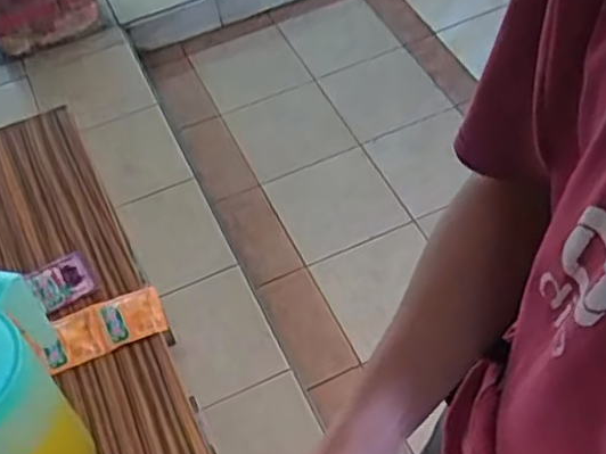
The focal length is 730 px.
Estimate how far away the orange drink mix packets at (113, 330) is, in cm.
89.0
